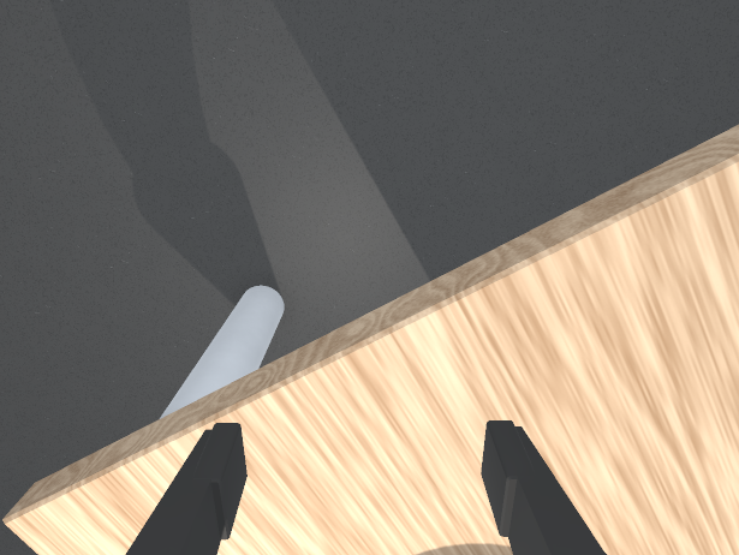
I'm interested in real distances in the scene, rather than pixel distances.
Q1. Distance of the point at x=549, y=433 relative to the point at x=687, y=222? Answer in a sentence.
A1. It comes to 0.106 metres.

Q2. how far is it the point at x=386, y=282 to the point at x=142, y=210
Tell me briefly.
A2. Close to 0.497 metres.

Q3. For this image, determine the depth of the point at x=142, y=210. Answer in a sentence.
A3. It's 0.950 metres away.

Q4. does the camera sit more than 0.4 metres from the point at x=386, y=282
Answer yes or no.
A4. yes

